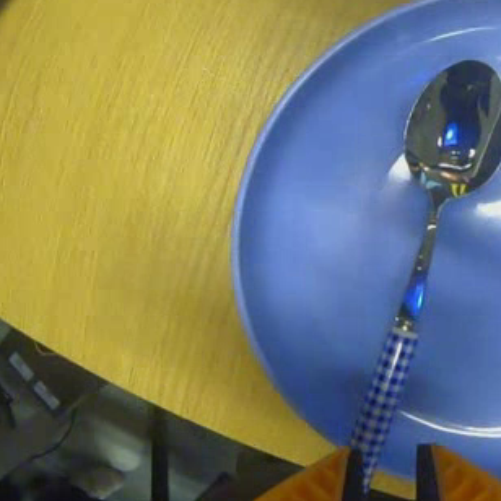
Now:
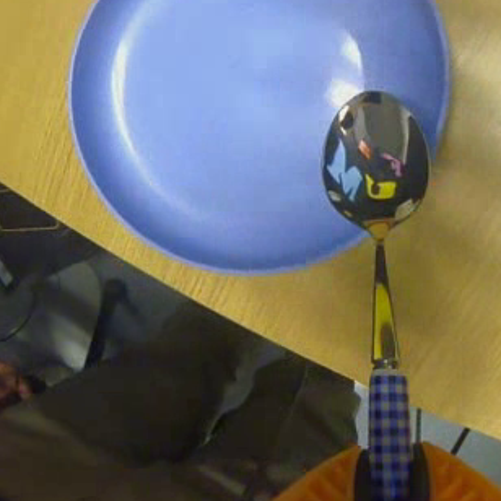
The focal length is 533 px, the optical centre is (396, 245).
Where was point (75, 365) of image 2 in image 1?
[130, 476]
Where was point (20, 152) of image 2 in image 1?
[130, 332]
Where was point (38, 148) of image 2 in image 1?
[162, 329]
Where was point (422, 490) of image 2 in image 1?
on the gripper
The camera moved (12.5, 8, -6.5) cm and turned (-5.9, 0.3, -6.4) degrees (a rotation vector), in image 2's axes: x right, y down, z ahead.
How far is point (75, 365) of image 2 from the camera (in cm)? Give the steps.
In image 1: (130, 476)
Lens distortion: too large to triangulate
Depth by eye ≈ 116.6 cm
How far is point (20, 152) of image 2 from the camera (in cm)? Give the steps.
In image 1: (130, 332)
Lens distortion: too large to triangulate
Depth by eye ≈ 28.7 cm
